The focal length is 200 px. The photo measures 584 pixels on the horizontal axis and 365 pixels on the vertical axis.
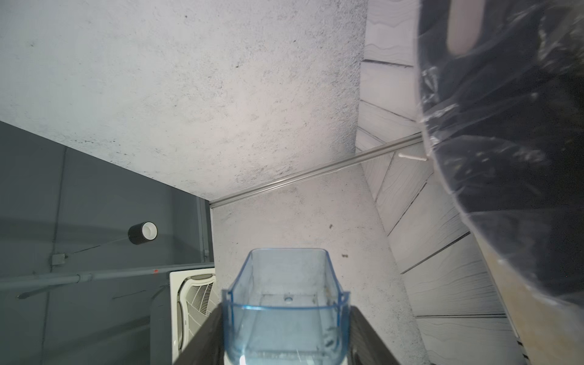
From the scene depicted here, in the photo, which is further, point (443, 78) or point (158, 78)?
point (158, 78)

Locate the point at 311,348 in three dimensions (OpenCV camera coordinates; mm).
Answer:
(9, 56, 80)

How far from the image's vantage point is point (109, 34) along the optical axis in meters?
0.286

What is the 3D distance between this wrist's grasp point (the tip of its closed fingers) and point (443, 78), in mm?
201

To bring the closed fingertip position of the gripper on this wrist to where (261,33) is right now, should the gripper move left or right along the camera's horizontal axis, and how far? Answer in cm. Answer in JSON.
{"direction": "left", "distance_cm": 4.4}

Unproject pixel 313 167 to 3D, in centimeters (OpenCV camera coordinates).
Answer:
(10.1, -9.9, 81.9)

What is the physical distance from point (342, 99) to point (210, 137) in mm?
349

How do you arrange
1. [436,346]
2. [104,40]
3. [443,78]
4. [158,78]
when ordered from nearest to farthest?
[443,78] < [104,40] < [158,78] < [436,346]

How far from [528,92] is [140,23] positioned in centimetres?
43.2

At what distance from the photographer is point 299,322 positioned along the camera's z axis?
0.264 feet

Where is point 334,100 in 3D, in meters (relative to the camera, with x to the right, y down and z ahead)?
(0.114, -0.216, 0.506)

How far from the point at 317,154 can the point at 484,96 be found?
58.7cm

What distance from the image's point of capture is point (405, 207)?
748 millimetres

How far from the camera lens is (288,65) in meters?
0.395

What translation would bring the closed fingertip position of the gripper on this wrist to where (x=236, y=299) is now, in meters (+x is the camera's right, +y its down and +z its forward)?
(-0.025, -0.004, 0.002)

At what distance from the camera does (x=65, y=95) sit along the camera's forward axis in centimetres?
34.6

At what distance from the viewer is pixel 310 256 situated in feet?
0.441

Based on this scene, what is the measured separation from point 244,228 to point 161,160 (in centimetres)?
40.8

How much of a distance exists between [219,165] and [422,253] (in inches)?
29.15

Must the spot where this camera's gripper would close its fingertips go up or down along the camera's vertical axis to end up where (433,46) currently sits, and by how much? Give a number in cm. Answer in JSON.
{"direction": "up", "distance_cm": 16.0}

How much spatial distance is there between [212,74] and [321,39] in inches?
8.09

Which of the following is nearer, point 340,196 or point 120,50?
point 120,50

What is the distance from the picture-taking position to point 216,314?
0.086 m

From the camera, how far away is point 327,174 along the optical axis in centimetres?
84.9

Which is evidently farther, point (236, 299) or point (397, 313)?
point (397, 313)

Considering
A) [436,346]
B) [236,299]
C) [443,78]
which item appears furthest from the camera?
[436,346]

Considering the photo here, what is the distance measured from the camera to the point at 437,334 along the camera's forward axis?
649 millimetres
